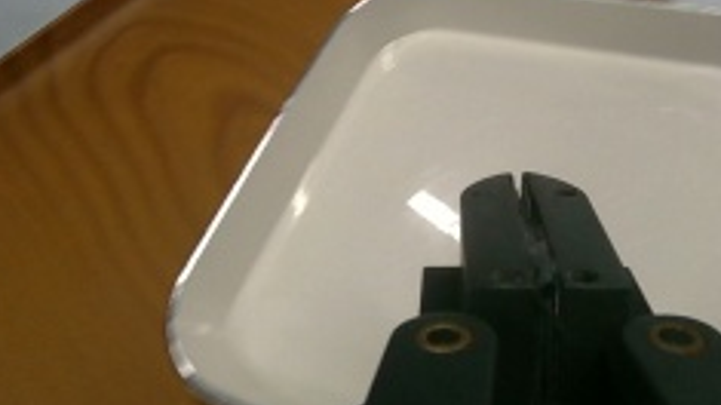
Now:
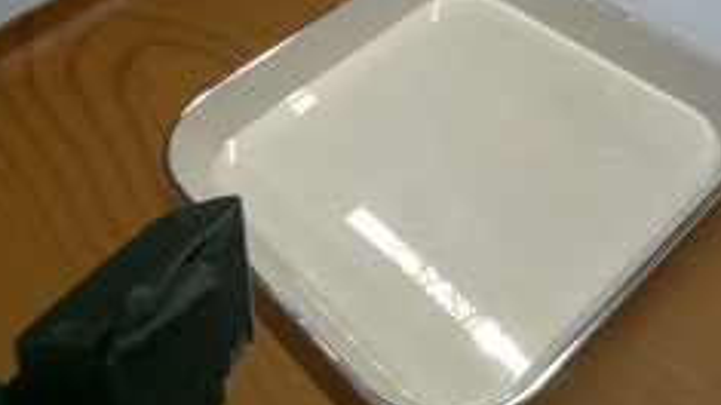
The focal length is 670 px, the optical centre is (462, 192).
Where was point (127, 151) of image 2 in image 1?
[148, 166]
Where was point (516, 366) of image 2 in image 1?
hidden
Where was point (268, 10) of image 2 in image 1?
[282, 5]
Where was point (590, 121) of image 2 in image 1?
[624, 104]
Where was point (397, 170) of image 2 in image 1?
[419, 171]
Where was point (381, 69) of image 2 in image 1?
[400, 60]
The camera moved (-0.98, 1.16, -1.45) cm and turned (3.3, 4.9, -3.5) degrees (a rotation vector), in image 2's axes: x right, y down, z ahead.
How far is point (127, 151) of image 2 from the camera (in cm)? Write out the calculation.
In image 1: (148, 166)
Lens distortion: small
With the camera's turn undone = (148, 166) rotated by (-3.3, -4.9, 3.5) degrees = (77, 183)
Shift in x = 77 - 127 = -50 px
Pixels from centre = 77 - 462 = -385 px
Depth = (focal length · move right - pixels from centre · move ahead) / shift = (670 · (-0.98) - (-385) · (-1.45)) / (-50) = (-656.6 - 558.25) / (-50) = -1214.85 / (-50) = 24.3 cm
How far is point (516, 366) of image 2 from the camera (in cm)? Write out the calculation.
In image 1: hidden, so can't triangulate
Depth by eye ≈ 18.1 cm
